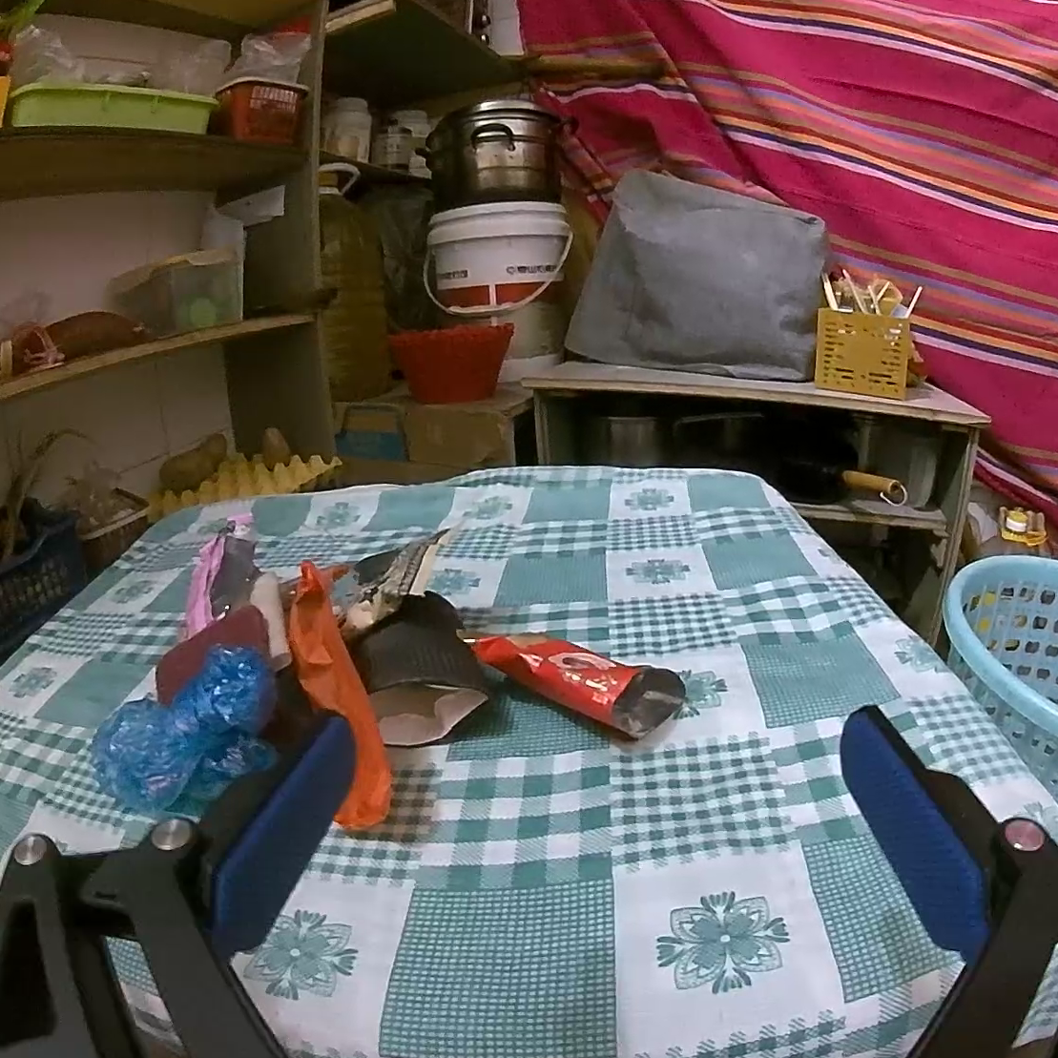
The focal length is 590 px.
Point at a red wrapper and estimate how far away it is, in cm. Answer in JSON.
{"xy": [585, 681], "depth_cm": 25.9}
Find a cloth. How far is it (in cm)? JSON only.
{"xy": [594, 915], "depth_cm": 18.7}
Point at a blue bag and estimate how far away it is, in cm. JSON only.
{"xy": [184, 734], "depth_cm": 20.0}
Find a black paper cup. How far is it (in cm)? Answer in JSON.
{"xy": [423, 667], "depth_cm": 27.2}
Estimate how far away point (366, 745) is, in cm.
21.9
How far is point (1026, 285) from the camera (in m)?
0.927
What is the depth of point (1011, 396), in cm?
103.0
